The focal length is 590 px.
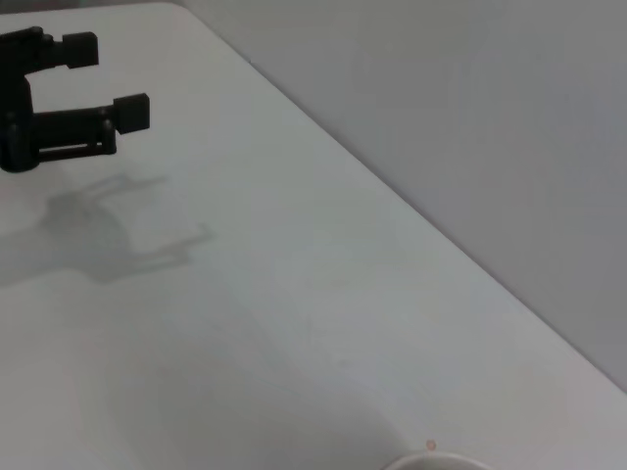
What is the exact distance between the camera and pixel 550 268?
0.419m

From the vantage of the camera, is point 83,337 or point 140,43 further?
point 140,43

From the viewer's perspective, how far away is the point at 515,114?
39.5 centimetres

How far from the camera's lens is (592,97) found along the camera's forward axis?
0.351 m

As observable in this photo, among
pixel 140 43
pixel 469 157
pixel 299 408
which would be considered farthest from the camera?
pixel 140 43

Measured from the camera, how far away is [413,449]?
33.0 centimetres

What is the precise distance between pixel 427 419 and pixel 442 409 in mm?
13

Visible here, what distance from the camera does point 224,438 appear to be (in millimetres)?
311

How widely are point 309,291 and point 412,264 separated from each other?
8.8 centimetres

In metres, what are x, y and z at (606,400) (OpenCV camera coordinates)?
(0.184, 0.106, 0.386)

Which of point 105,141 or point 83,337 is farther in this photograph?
point 83,337

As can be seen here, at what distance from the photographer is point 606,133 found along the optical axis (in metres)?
0.352

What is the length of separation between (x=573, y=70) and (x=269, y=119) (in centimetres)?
26.9

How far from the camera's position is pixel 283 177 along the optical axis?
0.481 metres

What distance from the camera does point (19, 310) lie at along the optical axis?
340 mm

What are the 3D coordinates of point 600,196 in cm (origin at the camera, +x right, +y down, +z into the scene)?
(17.3, -2.5, 37.0)

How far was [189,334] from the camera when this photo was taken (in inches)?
13.88

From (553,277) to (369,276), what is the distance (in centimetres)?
12.8

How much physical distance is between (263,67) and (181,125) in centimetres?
14.4

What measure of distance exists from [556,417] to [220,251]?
24.0 centimetres

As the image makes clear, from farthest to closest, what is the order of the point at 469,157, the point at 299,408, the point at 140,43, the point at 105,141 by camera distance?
the point at 140,43, the point at 469,157, the point at 299,408, the point at 105,141

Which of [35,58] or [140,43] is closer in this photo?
[35,58]

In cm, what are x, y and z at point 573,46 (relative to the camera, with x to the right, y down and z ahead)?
(14.8, -11.1, 34.9)
